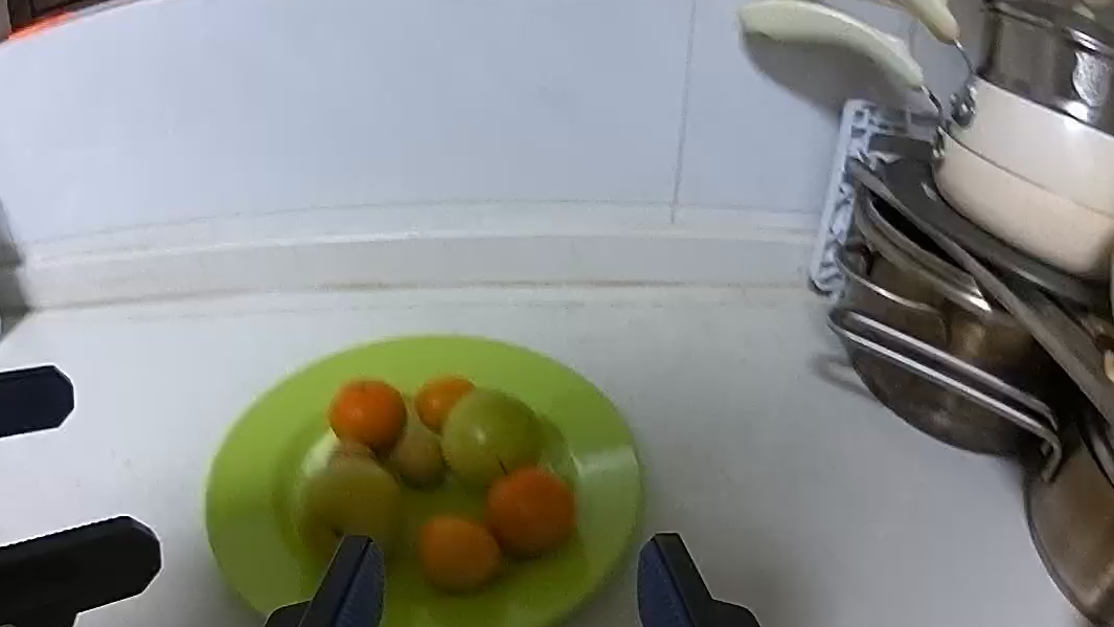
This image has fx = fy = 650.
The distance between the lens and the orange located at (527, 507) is 27.5 centimeters.
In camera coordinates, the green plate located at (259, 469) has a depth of 32.2 centimeters.
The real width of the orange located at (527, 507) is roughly 3.9 centimeters.
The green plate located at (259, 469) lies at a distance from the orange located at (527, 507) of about 14.9 centimeters.
